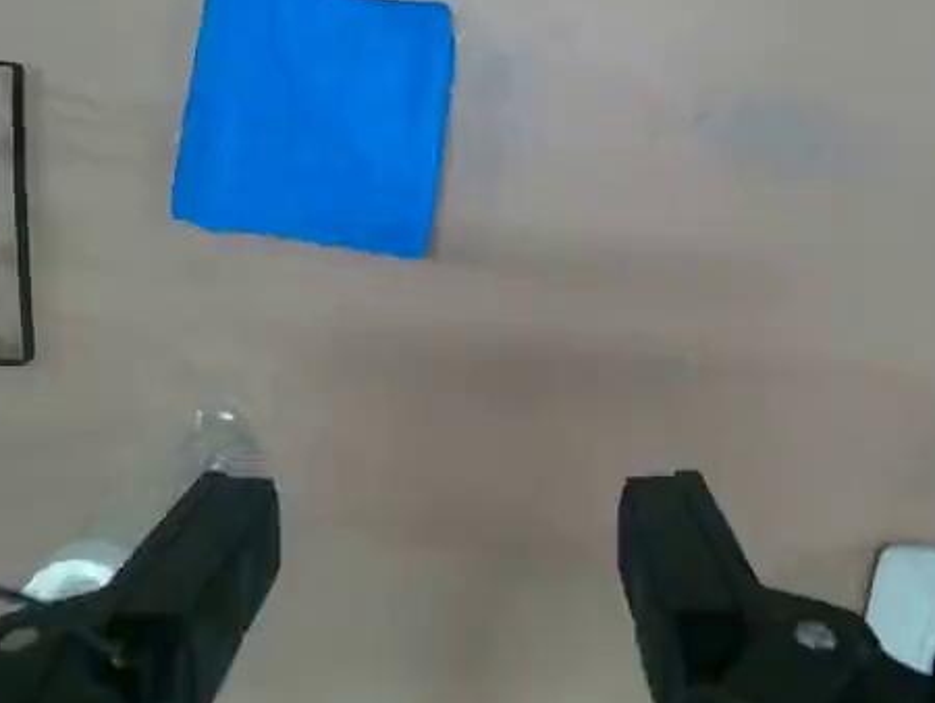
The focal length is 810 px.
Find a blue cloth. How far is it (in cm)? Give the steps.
Location: (316, 111)
Edges: (190, 89), (444, 131)
Apparent size = √((444 − 190)² + (131 − 89)²) = 257 px
Actual size ≈ 18.1 cm
Distance from the camera = focal length × actual size / apparent size = 810 × 18.1 / 257 = 57.0 cm
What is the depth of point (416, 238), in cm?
57.9
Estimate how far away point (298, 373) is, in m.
0.62
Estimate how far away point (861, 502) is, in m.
0.65
